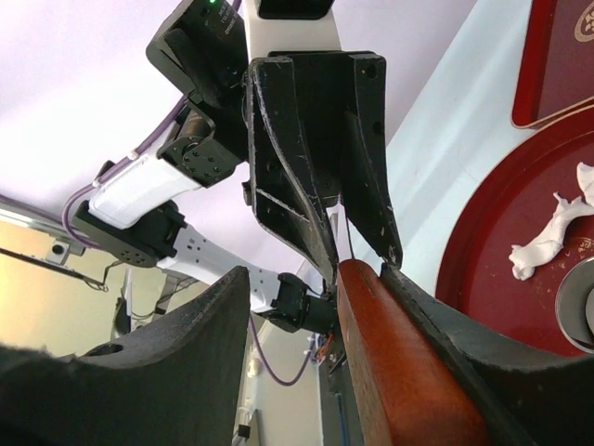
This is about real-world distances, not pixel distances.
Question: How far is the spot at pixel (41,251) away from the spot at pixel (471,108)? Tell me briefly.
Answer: About 103.5 cm, straight-line.

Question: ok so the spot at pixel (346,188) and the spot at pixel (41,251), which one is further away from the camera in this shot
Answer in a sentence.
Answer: The more distant is the spot at pixel (41,251).

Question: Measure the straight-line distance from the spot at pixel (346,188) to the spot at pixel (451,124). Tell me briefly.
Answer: Approximately 42.9 cm.

